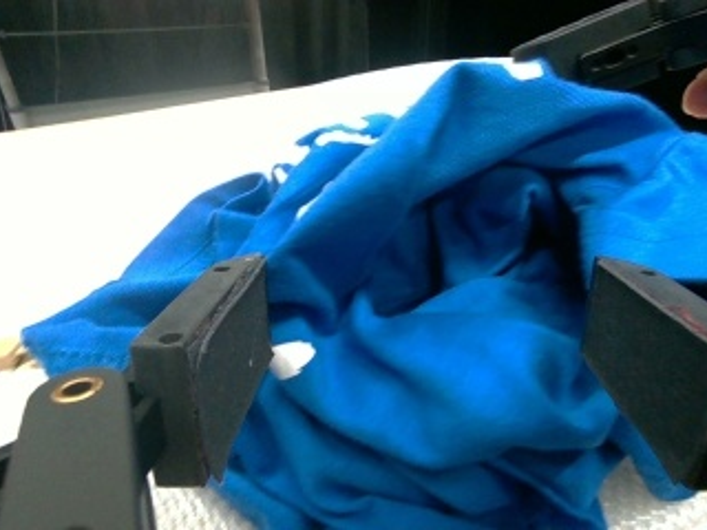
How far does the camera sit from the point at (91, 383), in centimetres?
7 cm from the camera.
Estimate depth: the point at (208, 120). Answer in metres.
0.43 m from the camera.
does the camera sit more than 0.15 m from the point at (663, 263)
no
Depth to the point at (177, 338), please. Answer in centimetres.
Somewhere near 7 cm.
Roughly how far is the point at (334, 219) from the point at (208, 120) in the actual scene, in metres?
That's roughly 0.38 m.
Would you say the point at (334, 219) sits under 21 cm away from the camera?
yes
